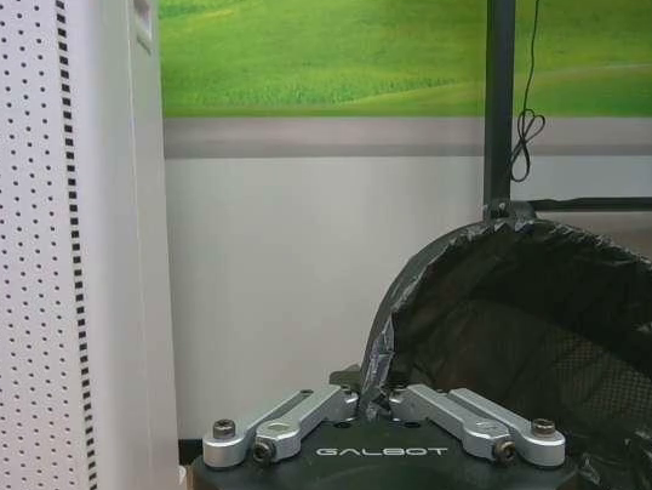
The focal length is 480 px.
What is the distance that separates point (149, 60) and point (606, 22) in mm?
974

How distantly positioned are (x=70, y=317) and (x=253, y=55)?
0.713 meters

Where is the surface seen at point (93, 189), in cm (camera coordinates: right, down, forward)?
(-25.6, -6.0, 53.8)

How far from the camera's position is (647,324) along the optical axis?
258mm

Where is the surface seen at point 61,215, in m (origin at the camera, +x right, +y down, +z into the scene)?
(-0.285, -0.031, 0.523)

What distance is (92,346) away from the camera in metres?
0.542

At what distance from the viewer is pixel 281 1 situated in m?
1.034

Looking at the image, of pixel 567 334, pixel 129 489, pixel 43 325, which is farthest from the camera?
pixel 129 489

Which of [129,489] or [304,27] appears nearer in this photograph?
[129,489]

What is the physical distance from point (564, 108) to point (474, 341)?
3.229 feet

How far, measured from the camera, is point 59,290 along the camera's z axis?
0.526 m

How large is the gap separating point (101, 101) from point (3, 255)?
7.81 inches

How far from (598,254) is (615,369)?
0.250 ft

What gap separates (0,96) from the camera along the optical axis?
20.26 inches

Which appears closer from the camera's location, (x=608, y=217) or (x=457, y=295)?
(x=457, y=295)

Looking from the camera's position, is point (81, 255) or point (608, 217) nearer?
point (81, 255)

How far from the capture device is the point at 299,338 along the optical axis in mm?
1078

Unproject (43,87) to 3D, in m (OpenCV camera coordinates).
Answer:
(-0.298, -0.165, 0.518)

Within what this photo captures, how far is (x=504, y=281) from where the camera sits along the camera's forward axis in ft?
0.864

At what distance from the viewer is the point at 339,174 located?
1.060 m

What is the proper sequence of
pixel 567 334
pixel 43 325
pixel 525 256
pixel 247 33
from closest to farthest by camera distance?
pixel 525 256 → pixel 567 334 → pixel 43 325 → pixel 247 33

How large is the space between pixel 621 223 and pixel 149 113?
102.6cm

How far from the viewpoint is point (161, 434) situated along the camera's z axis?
2.405 ft
